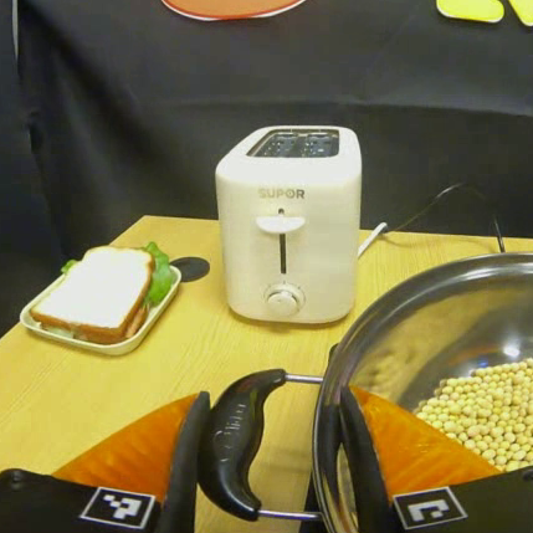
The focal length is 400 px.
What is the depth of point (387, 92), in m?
0.549
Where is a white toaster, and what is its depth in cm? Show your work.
Location: (292, 169)
Edge pixels: (220, 224), (358, 224)
Size in pixels = 358 - 220 = 138 px
Physical size ≈ 11.1 cm
Depth = focal length · physical size / size in pixels = 400 · 11.1 / 138 = 32.2 cm
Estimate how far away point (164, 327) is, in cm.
34.4
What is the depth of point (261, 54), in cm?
54.5
